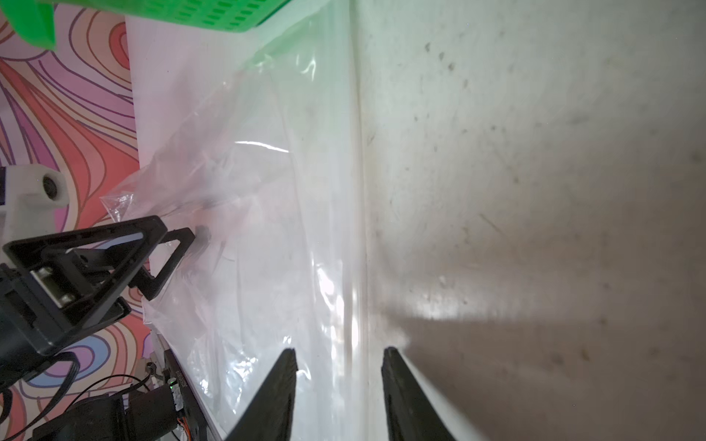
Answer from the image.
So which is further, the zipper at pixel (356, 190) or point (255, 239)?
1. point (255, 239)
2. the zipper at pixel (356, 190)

1

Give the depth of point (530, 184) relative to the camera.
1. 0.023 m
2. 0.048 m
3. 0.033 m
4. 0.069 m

4

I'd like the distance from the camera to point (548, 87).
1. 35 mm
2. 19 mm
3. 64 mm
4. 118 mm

3

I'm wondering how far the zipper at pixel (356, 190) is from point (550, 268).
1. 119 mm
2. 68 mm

2

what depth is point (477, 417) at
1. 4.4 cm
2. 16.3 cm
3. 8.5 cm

3

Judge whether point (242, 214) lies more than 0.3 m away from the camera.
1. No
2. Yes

1

